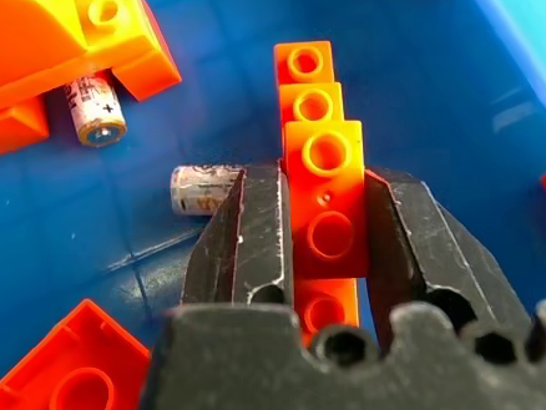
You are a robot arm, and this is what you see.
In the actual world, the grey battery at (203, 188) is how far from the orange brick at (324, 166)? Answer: Somewhere around 40 mm.
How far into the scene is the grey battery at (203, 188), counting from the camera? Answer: 131 mm from the camera.
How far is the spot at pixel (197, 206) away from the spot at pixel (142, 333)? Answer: About 36 mm, straight-line.
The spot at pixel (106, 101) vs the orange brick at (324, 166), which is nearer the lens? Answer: Going with the orange brick at (324, 166).
